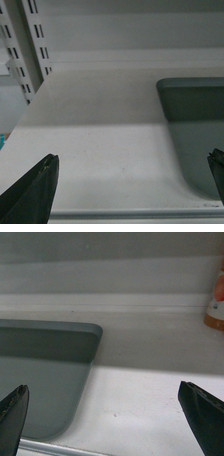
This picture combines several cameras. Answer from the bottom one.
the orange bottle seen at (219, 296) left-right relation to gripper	right
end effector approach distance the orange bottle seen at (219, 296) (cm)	27.2
